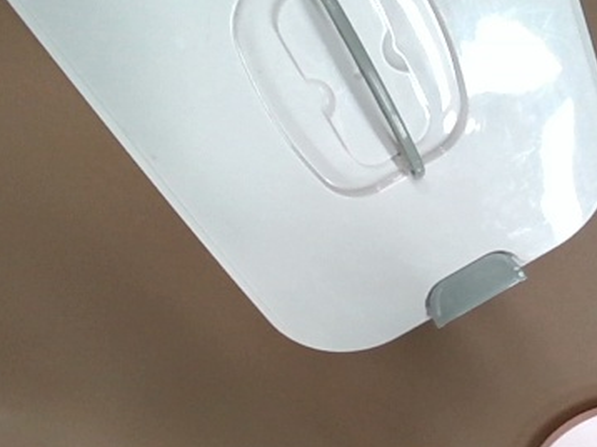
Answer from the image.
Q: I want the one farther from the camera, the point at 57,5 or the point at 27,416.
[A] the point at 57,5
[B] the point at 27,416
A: [B] the point at 27,416
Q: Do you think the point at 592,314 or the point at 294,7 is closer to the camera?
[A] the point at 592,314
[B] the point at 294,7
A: [B] the point at 294,7
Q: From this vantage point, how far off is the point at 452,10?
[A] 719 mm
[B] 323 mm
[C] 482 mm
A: [B] 323 mm
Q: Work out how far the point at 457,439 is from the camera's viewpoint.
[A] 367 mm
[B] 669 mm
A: [B] 669 mm
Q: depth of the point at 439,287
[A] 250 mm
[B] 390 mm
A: [B] 390 mm
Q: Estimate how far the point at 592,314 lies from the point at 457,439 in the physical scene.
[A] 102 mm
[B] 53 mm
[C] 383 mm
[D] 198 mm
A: [D] 198 mm
